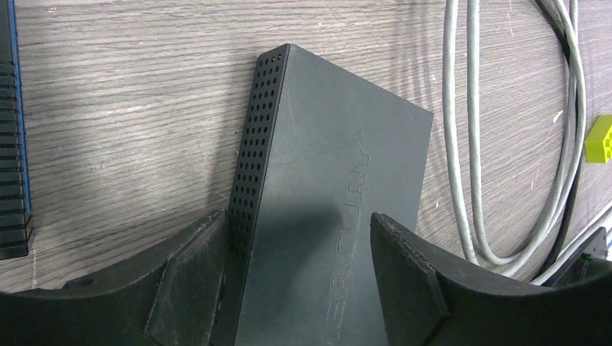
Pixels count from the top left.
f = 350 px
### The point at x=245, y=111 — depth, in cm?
about 15.5 centimetres

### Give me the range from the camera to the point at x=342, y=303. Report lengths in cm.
about 16.1 centimetres

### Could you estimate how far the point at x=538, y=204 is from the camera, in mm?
about 356 millimetres

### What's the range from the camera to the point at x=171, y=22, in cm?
about 13.4 centimetres

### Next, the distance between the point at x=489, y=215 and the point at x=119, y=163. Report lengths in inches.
about 11.0 inches

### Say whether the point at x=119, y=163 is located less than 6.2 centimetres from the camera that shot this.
no

